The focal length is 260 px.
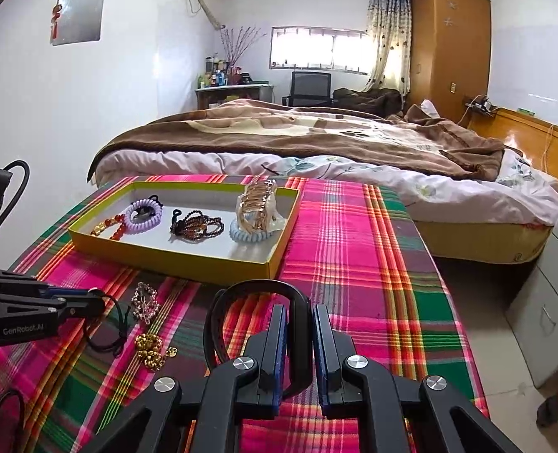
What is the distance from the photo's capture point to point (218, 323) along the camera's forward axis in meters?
0.120

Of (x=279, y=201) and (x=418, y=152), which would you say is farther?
(x=418, y=152)

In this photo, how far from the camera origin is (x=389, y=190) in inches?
16.44

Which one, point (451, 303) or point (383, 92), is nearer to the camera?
point (451, 303)

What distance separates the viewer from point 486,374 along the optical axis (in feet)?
1.692

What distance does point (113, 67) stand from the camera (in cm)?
125.2

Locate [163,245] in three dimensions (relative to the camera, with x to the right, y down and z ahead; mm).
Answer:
(-134, 20, 275)

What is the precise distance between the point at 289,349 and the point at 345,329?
97mm

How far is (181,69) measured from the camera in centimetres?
204.7

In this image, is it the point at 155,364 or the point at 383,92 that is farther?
the point at 383,92

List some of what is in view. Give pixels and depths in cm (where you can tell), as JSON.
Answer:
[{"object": "bed", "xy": [320, 135], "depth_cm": 96.6}, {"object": "black band", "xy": [256, 288]}]

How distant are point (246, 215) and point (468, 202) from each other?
0.690 m

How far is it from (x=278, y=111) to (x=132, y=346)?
152.2 cm

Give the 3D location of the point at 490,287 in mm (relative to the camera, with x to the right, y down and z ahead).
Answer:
(939, 253, 834)

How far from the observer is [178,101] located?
84.66 inches

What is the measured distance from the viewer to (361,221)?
1.065ft

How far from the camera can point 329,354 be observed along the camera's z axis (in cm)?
7.9

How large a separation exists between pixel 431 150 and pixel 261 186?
3.758ft
